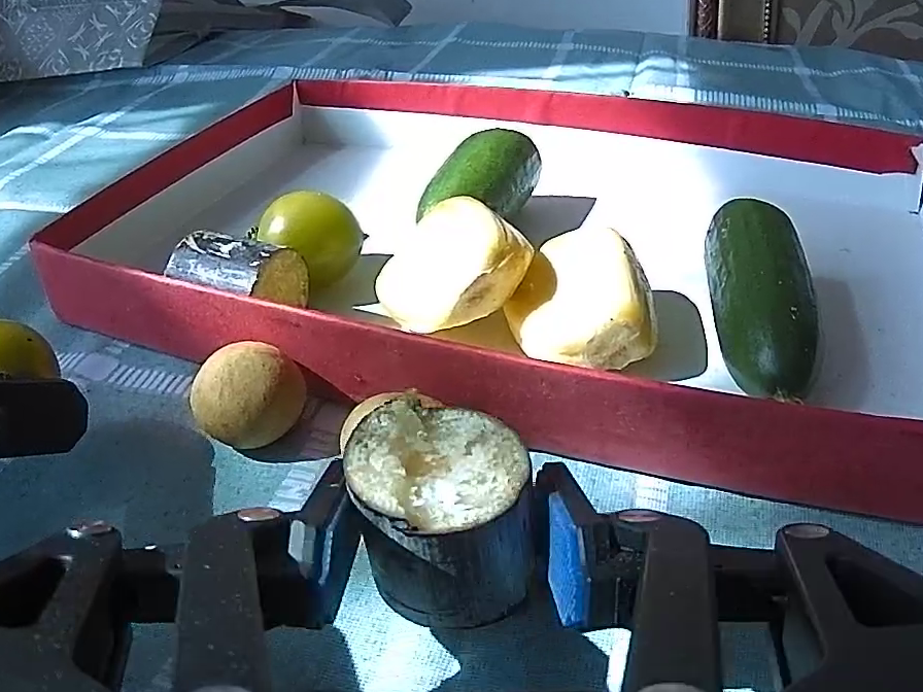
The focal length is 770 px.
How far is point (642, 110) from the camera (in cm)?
32.8
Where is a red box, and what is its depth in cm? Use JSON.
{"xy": [920, 428], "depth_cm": 14.5}
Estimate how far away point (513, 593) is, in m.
0.130
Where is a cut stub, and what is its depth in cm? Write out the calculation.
Location: (440, 484)
Edge pixels: (361, 514), (531, 510)
Span in pixels = sqrt((531 - 361)^2 + (514 - 510)^2) = 170 px
True span ≈ 2.7 cm
Depth = focal length * true span / span in pixels = 770 * 2.7 / 170 = 12.2 cm
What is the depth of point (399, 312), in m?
0.232
